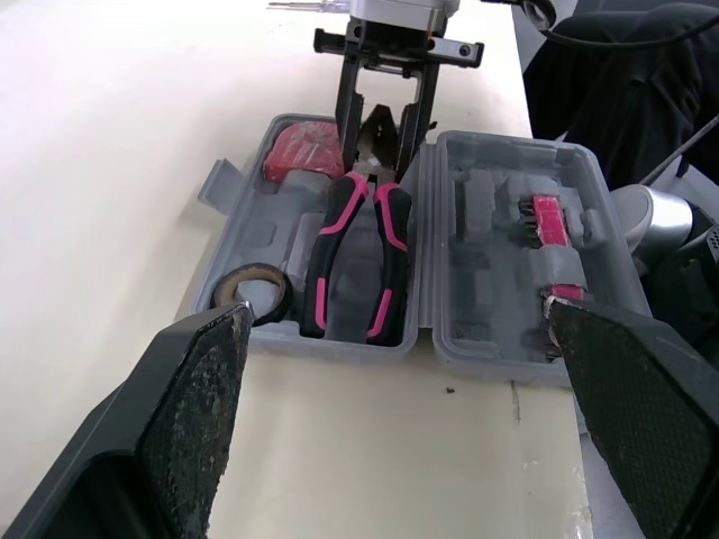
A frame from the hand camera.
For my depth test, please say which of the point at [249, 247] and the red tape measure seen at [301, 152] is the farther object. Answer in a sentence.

Of the point at [249, 247] and the red tape measure seen at [301, 152], the more remote from the camera is the red tape measure seen at [301, 152].

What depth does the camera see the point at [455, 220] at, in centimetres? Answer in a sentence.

Along the camera's viewing axis, the point at [455, 220] is 27.5 cm out.

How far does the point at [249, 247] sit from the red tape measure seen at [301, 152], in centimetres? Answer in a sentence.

The real-world distance between the red tape measure seen at [301, 152] and the point at [249, 247] is approximately 8.9 cm.

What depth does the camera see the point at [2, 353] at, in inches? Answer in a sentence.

Measured from the camera, the point at [2, 353] is 8.6 in away.

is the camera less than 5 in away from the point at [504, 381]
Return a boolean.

false

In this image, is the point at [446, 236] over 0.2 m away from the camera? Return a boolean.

true

